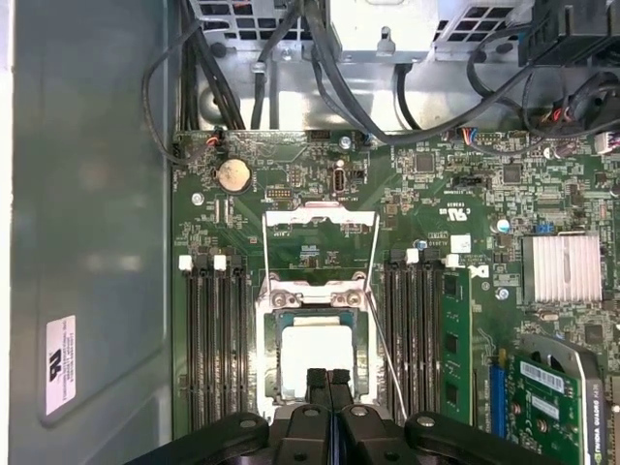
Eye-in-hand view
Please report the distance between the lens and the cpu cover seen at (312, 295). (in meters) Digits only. 0.24
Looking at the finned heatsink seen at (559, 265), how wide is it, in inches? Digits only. 2
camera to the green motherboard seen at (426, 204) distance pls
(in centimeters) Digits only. 25
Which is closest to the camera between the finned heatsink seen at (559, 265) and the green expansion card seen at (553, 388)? green expansion card
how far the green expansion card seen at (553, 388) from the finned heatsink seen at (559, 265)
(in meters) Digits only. 0.08
